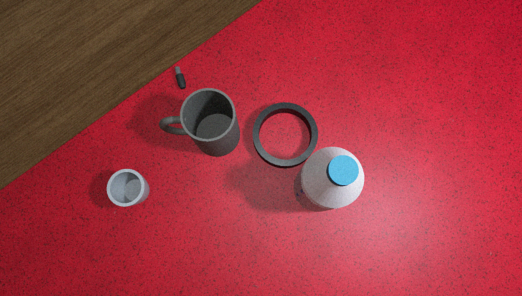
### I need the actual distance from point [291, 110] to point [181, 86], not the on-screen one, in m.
0.17

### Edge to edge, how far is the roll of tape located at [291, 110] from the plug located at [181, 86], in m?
0.12

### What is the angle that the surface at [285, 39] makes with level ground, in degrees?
0

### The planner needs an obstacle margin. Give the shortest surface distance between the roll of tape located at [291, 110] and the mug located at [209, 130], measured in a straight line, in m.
0.02

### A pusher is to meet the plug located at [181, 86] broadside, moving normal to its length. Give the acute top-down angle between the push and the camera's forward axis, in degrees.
72

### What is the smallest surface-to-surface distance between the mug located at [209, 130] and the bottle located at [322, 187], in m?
0.10

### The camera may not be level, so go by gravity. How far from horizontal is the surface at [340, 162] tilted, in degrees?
0

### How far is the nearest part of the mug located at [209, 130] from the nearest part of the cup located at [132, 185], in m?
0.07

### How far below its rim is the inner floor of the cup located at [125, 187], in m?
0.04

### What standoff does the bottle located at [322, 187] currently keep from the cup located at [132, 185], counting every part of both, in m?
0.20

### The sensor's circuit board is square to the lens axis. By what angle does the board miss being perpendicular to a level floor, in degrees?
78

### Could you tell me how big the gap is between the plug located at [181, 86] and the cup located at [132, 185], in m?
0.14

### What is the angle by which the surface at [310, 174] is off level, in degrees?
58

